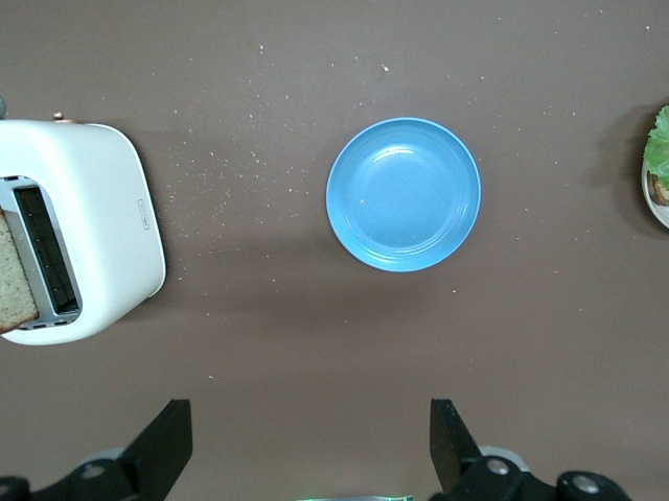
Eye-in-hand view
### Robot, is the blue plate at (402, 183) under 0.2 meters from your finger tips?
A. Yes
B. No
B

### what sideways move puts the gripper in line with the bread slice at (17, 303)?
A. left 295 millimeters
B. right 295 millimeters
A

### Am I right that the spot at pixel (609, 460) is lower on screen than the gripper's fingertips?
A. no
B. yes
B

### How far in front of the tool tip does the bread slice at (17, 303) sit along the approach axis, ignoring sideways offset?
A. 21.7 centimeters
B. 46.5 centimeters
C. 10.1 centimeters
A

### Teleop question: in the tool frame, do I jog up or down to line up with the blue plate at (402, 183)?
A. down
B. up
B

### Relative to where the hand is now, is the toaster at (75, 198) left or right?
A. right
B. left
B

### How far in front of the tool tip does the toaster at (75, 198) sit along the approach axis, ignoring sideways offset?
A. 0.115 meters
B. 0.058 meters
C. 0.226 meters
C

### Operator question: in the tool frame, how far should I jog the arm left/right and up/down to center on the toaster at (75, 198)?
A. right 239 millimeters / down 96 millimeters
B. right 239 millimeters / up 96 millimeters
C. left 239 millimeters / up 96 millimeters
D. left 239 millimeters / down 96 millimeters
C

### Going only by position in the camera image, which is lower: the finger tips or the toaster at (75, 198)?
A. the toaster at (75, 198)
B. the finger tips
B

